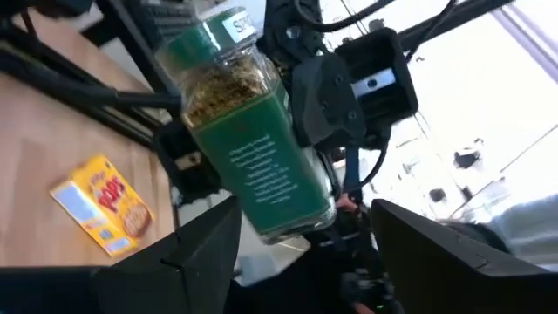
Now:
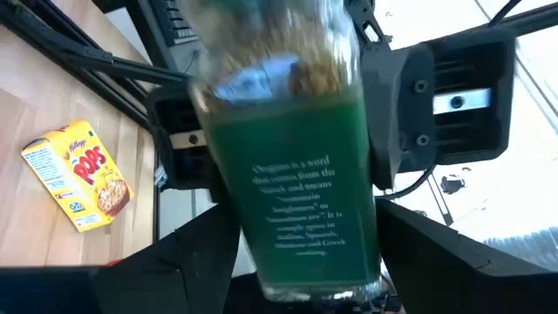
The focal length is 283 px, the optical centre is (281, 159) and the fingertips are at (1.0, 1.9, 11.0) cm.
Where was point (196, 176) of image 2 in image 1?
[205, 187]
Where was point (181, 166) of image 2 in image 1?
[190, 181]
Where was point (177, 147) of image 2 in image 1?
[183, 168]
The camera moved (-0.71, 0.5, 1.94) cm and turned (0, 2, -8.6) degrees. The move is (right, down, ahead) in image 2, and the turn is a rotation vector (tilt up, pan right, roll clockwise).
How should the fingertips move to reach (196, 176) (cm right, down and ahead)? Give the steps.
Match in image 1: (205, 187)
Lens distortion: small
With the camera's turn undone = (205, 187) rotated by (0, -2, 8.6) degrees = (191, 175)
Parallax in x = 191 - 196 = -5 px, too small to triangulate
Estimated depth ≈ 17.9 cm
Right of the camera = (x - centre x) * depth / focal length = (196 - 281) * 17.9 / 283 = -5.4 cm
Down from the camera = (y - centre y) * depth / focal length = (176 - 159) * 17.9 / 283 = 1.1 cm
From the fingertips = (right, down, depth) - fingertips = (-5.4, 1.1, 17.9) - (1.0, 1.9, 11.0) = (-6.4, -0.8, 6.9) cm
Between the fingers? no
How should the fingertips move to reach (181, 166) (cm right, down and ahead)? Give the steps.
Match in image 1: (190, 181)
Lens distortion: small
With the camera's turn undone = (190, 181) rotated by (0, -2, 8.6) degrees = (177, 166)
Parallax in x = 177 - 181 = -4 px, too small to triangulate
Estimated depth ≈ 17.6 cm
Right of the camera = (x - centre x) * depth / focal length = (181 - 281) * 17.6 / 283 = -6.2 cm
Down from the camera = (y - centre y) * depth / focal length = (166 - 159) * 17.6 / 283 = 0.4 cm
From the fingertips = (right, down, depth) - fingertips = (-6.2, 0.4, 17.6) - (1.0, 1.9, 11.0) = (-7.2, -1.5, 6.6) cm
Between the fingers? no
